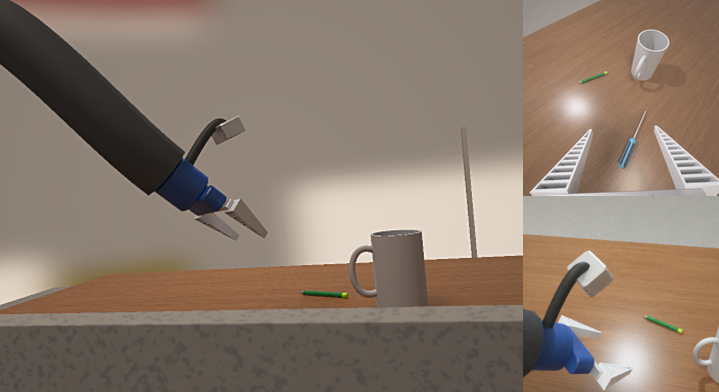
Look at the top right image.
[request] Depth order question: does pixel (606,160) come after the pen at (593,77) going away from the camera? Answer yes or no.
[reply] No.
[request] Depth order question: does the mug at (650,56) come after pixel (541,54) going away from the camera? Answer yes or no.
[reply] No.
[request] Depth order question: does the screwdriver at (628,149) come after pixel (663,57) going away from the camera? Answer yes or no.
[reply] No.
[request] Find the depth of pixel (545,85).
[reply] 298 mm.
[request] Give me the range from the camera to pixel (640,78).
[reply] 309 mm.
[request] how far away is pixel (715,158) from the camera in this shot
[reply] 239 mm.
